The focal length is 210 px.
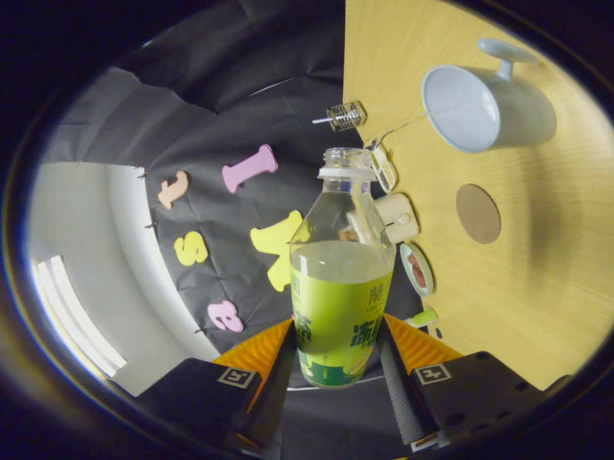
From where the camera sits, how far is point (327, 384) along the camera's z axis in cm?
11.6

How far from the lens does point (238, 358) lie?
8.6 centimetres

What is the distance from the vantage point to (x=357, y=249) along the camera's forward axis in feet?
0.316

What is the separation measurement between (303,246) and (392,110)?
51.5cm

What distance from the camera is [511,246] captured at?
0.195m

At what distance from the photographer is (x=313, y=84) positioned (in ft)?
2.514

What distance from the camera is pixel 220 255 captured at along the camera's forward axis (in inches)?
40.09

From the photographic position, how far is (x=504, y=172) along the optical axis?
165 millimetres

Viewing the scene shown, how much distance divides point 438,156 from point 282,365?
446mm

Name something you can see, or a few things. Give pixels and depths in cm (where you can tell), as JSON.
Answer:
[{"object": "white wall", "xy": [82, 255]}, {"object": "string", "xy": [405, 124]}, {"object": "wooden table", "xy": [562, 287]}, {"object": "cream-coloured cylinder", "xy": [397, 217], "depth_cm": 47.3}, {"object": "round brown coaster", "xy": [478, 213]}, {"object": "clear uncapped bottle", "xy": [341, 255]}]

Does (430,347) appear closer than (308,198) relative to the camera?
Yes

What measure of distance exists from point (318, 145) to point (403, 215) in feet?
1.835

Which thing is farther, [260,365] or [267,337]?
[267,337]

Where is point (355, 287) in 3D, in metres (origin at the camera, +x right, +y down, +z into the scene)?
(0.023, 0.032, 0.094)

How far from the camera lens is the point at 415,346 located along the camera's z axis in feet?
0.273

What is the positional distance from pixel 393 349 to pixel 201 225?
1.128m

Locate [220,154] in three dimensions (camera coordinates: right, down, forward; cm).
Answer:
(-46.1, -44.6, 93.7)

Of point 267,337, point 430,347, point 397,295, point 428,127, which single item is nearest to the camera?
point 430,347
